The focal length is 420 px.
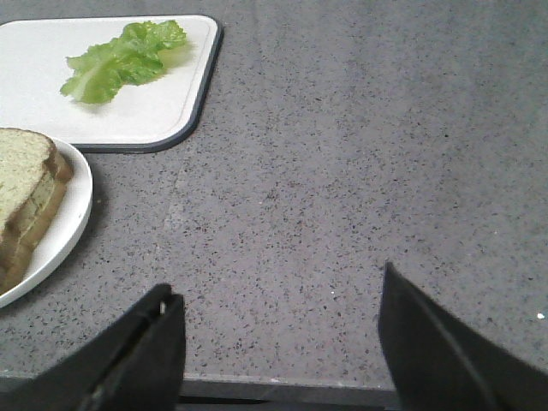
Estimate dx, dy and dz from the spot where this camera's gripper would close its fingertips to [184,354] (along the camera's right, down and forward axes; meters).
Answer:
(-0.027, 0.011, -0.001)

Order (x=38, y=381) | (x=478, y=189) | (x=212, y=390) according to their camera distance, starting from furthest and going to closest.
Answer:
(x=478, y=189) → (x=212, y=390) → (x=38, y=381)

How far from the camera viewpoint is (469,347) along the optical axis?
0.254 ft

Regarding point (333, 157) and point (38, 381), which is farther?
point (333, 157)

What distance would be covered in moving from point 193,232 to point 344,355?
0.471 ft

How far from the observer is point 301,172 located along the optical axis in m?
0.36

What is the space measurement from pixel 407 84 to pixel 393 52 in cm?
5.9

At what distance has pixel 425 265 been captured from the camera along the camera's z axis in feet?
0.97

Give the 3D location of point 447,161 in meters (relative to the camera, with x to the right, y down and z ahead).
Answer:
(0.148, -0.029, 0.356)

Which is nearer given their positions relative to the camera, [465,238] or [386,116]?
[465,238]

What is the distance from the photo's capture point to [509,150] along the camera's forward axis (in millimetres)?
359

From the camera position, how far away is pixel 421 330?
0.09m

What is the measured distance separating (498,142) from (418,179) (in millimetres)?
85

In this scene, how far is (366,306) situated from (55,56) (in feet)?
1.49

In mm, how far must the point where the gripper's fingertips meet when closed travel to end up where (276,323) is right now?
168

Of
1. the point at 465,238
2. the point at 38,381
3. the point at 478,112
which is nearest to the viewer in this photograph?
the point at 38,381

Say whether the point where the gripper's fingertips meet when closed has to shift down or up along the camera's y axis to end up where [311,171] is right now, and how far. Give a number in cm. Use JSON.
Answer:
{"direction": "up", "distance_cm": 5.2}

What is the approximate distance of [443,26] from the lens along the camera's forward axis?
0.49 m

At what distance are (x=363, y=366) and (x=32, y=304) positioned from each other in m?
0.23

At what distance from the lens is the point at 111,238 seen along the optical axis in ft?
1.08

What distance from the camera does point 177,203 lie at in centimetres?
34.9

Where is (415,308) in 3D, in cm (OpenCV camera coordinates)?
(3.1, 2.5, 9.2)

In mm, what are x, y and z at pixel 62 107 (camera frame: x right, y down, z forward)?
(-214, -90, 436)

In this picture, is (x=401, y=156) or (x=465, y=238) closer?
(x=465, y=238)

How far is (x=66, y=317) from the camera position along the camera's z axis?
290 millimetres

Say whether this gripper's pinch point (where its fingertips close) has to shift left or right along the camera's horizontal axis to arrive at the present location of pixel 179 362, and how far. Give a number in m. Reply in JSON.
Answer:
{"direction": "left", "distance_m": 0.027}

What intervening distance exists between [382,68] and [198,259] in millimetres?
286
